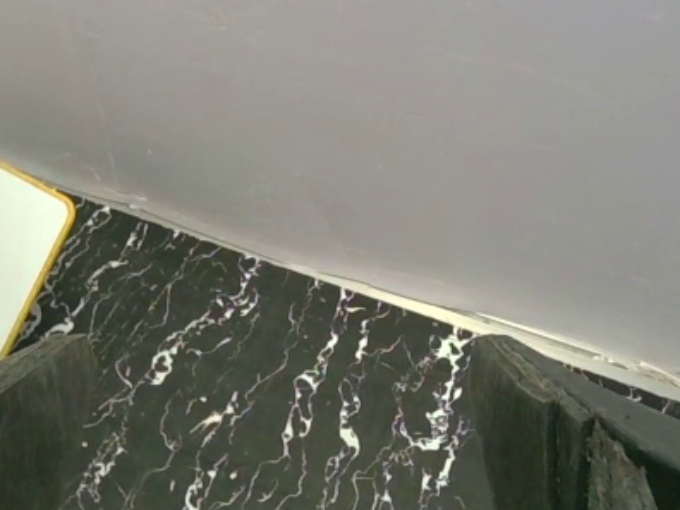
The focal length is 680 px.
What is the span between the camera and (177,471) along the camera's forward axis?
65.7 cm

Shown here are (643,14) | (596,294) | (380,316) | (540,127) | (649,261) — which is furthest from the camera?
(380,316)

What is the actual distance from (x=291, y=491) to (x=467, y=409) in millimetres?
204

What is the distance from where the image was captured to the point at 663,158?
0.58 metres

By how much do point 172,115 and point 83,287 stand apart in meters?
0.23

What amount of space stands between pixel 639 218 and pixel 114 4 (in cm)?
55.4

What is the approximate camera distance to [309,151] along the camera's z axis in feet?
2.37

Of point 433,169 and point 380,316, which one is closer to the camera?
point 433,169

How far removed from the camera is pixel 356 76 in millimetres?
635

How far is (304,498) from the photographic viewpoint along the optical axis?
25.45 inches

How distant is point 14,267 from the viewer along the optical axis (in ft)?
2.27

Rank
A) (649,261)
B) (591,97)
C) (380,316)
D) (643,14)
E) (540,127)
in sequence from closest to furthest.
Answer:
(643,14) → (591,97) → (540,127) → (649,261) → (380,316)

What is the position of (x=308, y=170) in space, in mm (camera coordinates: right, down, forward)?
(-35, -92, 745)

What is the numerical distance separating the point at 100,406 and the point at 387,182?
0.38 m

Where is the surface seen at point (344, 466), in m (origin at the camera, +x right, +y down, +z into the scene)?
(0.004, 0.210, 0.670)

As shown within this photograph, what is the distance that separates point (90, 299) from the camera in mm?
781

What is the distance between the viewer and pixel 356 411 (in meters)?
0.71

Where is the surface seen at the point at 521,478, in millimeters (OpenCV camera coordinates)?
(30, 38, 114)

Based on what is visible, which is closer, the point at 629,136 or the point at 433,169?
the point at 629,136

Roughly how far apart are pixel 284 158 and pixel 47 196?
25.3cm

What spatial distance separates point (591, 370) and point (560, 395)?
2.346 feet

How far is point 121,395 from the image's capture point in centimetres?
70.5

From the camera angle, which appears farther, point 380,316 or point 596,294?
point 380,316
